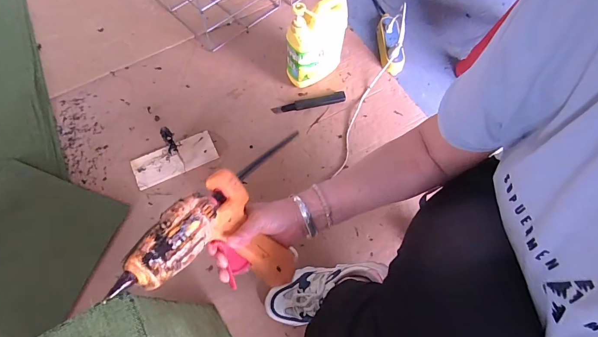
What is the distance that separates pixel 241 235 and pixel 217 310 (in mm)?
409

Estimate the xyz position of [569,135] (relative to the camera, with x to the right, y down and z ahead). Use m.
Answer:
(0.198, -0.024, 0.250)

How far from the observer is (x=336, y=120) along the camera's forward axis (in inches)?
34.40

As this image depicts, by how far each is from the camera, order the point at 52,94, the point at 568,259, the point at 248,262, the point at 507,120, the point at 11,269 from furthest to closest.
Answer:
1. the point at 52,94
2. the point at 11,269
3. the point at 248,262
4. the point at 507,120
5. the point at 568,259

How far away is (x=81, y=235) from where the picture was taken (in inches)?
29.03

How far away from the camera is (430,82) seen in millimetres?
929

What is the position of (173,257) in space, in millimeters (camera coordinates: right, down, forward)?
(-119, 84, 311)

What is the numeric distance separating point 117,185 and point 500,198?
30.33 inches

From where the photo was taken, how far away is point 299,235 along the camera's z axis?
430mm

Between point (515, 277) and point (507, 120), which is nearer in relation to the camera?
point (507, 120)

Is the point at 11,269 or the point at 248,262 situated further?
the point at 11,269

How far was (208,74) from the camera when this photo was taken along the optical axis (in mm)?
918

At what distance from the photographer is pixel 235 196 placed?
398mm

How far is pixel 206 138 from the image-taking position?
83.0 cm

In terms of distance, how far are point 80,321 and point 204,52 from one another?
2.649 ft

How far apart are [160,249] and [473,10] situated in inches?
44.64

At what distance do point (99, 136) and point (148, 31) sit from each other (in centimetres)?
34.8

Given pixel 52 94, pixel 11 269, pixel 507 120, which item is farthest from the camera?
pixel 52 94

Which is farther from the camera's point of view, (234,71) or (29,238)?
(234,71)

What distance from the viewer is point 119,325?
299 millimetres

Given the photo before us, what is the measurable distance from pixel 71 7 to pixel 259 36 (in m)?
0.57

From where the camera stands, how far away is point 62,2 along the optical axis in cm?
99.4

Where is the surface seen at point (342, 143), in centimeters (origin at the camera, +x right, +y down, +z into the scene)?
(11.0, -6.2, 84.5)
